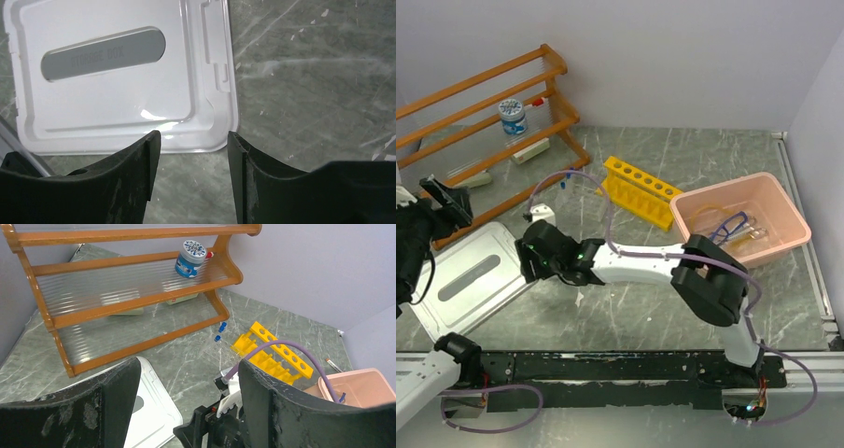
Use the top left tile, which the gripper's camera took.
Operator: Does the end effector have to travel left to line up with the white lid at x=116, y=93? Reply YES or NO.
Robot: YES
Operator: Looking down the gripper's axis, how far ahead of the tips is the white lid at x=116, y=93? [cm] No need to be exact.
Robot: 7 centimeters
